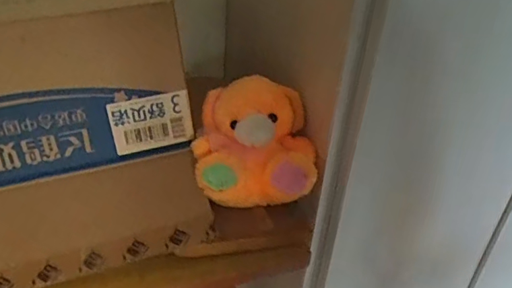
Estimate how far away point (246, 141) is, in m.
0.574
